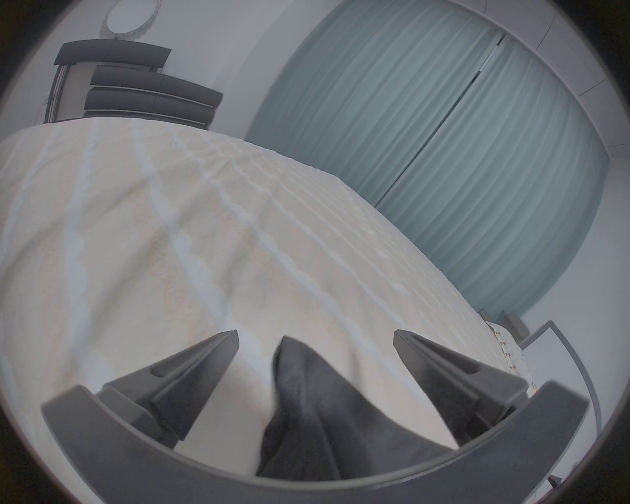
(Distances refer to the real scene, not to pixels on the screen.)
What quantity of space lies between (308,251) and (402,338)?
0.432ft

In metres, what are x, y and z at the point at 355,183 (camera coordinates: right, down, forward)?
(0.334, -0.549, 1.293)

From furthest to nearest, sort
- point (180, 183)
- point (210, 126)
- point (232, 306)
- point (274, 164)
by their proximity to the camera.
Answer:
point (210, 126) → point (274, 164) → point (180, 183) → point (232, 306)

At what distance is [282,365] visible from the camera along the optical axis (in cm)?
8.3

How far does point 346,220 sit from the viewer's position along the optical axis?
368 mm

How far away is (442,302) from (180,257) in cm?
54.8

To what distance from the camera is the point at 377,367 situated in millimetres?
119

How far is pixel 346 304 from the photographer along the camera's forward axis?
0.159 meters

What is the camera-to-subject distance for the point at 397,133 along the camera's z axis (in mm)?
1038

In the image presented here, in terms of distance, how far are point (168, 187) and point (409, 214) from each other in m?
1.363

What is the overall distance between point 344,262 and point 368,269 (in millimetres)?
51

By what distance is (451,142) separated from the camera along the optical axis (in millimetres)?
876

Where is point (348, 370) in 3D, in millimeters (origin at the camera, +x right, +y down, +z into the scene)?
(25, 85, 106)

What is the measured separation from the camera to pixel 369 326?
154 mm

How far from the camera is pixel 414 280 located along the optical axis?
1.197ft

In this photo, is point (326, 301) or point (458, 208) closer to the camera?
point (326, 301)

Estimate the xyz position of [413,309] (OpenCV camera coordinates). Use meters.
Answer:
(0.158, 0.092, 0.238)

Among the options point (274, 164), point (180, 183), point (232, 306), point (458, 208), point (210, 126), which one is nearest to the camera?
point (232, 306)

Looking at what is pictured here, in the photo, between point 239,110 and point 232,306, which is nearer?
point 232,306

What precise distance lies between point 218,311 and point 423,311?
1.008 ft

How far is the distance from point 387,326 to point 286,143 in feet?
5.809

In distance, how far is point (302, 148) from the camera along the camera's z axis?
1.423m

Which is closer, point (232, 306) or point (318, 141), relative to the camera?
point (232, 306)
